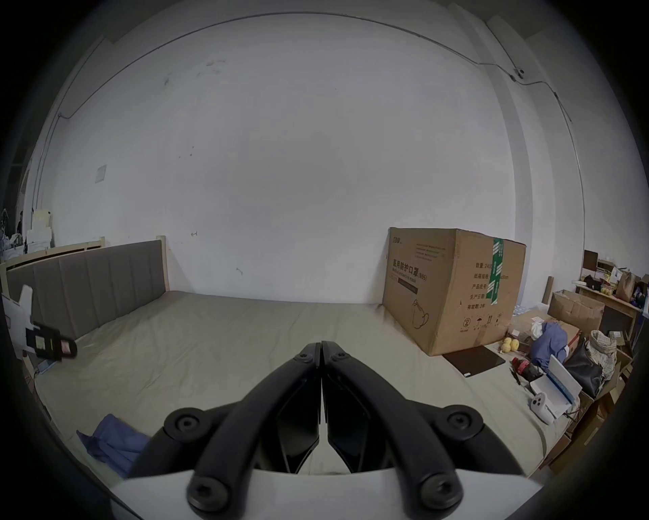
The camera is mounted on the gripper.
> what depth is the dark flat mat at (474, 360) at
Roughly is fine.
Around 553 millimetres
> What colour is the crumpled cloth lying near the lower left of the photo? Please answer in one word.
Blue
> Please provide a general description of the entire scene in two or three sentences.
A black gripper extends over a bed covered with a pale, creased sheet, set against a plain white wall. A large cardboard box sealed with green tape stands on the far right part of the bed, and a dark blue cloth lies near the lower left, close to what appears to be another robotic device. To the right is a cluttered area containing further boxes, bags and assorted items.
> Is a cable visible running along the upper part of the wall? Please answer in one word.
Yes
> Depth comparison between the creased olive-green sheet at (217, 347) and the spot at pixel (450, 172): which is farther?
The spot at pixel (450, 172)
